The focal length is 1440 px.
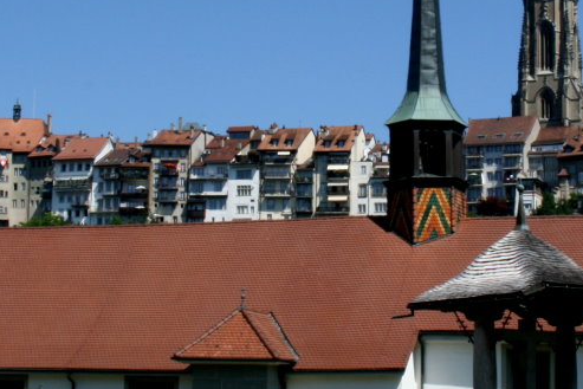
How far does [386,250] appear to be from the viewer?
37.1 metres

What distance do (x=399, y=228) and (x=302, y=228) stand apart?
2713 mm

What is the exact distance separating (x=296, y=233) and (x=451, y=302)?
42.3 ft

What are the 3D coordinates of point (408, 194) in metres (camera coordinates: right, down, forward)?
(3.06, 0.00, 37.58)

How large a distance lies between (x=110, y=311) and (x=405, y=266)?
25.2 feet

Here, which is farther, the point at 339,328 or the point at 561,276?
the point at 339,328

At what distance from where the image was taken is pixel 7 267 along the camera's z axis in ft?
131

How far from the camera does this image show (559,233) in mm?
36717

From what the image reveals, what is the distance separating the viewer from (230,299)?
1435 inches

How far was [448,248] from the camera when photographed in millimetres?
36571

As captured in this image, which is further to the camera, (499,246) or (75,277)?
(75,277)

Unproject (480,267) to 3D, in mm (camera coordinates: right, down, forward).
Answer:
(3496, 1353, 26572)

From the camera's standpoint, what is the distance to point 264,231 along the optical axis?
128 feet

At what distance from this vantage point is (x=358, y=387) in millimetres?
33399

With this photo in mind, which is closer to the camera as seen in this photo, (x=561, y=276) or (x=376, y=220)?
(x=561, y=276)

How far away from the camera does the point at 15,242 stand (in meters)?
41.0

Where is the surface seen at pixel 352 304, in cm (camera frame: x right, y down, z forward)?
(151, 270, 3538)

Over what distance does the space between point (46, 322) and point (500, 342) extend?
11.8m

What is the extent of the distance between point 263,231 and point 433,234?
15.8ft

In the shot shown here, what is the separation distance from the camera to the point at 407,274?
118 ft

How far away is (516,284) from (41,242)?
18838mm
